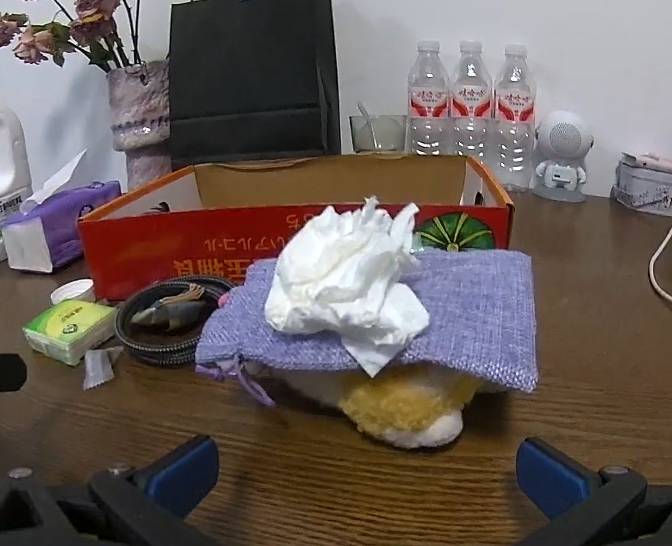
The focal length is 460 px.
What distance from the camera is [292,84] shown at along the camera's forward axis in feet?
2.015

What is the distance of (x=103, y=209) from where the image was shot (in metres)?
0.358

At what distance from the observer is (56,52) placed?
614 millimetres

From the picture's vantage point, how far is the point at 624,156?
1.931 ft

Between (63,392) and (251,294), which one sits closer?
(251,294)

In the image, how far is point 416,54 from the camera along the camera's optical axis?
65.5 centimetres

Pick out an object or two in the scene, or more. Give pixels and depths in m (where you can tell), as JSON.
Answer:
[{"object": "black paper bag", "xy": [253, 72], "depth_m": 0.625}, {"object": "purple drawstring pouch", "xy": [465, 313], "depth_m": 0.167}, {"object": "red cardboard box", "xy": [243, 252]}, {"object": "crumpled white tissue", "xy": [348, 282], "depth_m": 0.163}]

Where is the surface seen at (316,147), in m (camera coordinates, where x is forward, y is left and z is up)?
(0.640, 0.030, 0.180)

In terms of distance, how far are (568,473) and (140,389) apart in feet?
0.735

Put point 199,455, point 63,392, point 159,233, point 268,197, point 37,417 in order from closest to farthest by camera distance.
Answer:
point 199,455
point 37,417
point 63,392
point 159,233
point 268,197

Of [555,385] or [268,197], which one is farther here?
[268,197]

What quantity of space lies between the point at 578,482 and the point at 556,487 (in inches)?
0.48

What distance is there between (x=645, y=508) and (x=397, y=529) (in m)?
0.103

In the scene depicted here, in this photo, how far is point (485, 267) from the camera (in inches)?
7.93

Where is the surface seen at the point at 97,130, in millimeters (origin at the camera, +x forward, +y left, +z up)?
(868, 518, 322)

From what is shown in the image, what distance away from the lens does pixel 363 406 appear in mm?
175

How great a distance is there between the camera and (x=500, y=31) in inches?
23.73

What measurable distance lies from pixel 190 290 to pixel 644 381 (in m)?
0.291
